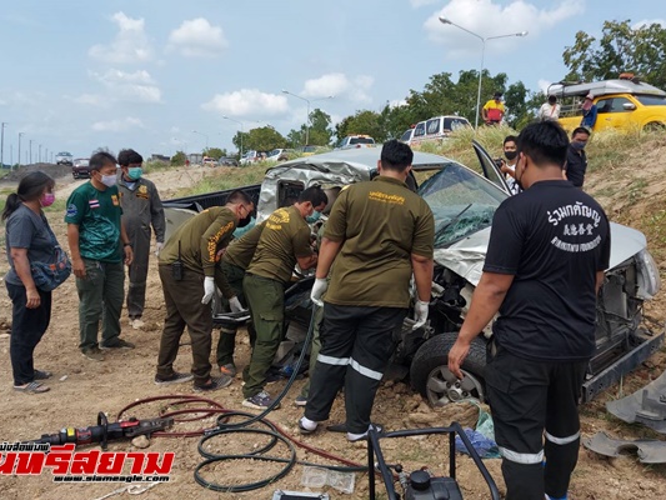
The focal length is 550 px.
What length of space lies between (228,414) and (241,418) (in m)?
0.10

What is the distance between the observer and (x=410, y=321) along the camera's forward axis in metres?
3.75

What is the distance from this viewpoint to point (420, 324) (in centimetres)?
357

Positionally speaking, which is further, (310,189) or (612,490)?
(310,189)

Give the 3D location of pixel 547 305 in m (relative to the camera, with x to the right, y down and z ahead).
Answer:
(0.90, 0.23, 2.30)

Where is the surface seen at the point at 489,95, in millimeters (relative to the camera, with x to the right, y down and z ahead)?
(10473, -10337, 36700)

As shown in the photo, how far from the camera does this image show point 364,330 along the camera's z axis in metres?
3.44

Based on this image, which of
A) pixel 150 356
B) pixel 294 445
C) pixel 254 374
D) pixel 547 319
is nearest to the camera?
pixel 547 319

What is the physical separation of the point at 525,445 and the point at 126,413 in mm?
2926

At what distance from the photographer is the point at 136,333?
6081 millimetres

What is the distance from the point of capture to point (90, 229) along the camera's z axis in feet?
16.2

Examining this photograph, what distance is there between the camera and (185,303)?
440cm

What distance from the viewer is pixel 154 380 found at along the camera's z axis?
468cm

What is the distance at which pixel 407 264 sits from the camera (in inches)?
135

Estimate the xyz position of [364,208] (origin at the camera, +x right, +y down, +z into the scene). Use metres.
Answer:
(0.19, -0.26, 3.37)

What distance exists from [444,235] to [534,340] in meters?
1.92

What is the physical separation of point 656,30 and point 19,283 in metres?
31.1

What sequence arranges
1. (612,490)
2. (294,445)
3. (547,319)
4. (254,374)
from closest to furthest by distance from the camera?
(547,319) → (612,490) → (294,445) → (254,374)

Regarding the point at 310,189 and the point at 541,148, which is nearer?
the point at 541,148

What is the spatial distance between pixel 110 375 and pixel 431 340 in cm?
288

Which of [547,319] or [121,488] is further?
[121,488]

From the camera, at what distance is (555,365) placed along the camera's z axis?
7.56 ft

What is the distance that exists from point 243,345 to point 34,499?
2.76 meters
